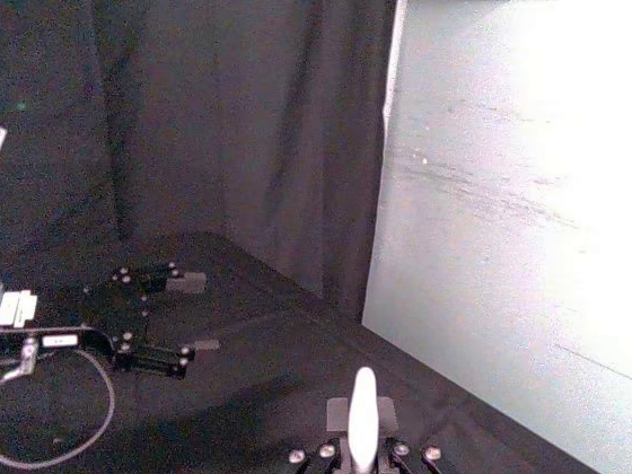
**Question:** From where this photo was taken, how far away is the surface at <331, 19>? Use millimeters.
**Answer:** Around 793 millimetres.

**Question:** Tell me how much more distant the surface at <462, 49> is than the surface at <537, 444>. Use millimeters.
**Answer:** 335 millimetres behind.

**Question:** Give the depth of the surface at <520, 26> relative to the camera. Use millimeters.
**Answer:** I'd estimate 667 millimetres.

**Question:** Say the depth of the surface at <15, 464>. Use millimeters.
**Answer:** 310 millimetres from the camera.

